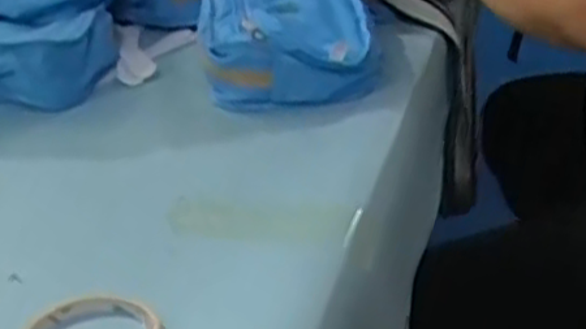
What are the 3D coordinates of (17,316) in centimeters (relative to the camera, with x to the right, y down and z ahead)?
(-18.3, 10.1, 59.6)

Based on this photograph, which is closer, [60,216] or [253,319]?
[253,319]

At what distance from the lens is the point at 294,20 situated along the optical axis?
837mm

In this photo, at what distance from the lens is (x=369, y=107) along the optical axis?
0.78m

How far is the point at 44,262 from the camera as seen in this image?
0.65m

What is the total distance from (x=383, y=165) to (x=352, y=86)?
0.09m

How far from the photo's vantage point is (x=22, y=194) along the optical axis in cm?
71.4

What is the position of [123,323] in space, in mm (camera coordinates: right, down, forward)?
(-108, 101, 571)

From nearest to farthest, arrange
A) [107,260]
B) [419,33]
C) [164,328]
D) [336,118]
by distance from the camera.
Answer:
[164,328] < [107,260] < [336,118] < [419,33]

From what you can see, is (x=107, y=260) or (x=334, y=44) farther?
(x=334, y=44)

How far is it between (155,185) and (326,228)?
14.7cm

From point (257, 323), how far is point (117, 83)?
1.235ft

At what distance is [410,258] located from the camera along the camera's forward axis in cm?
75.3

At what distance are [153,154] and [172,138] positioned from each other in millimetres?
25

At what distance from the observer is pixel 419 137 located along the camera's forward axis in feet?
2.82

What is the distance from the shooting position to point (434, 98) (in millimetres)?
910

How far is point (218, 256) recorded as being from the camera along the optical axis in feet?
2.07

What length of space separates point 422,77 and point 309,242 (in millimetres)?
298

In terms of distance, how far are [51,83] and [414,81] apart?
1.089 feet

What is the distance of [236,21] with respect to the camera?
83.7 cm

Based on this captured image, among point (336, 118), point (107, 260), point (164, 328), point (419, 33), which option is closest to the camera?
point (164, 328)

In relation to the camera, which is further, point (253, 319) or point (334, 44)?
point (334, 44)

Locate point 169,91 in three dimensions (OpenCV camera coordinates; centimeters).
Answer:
(-11.7, -6.9, 85.4)
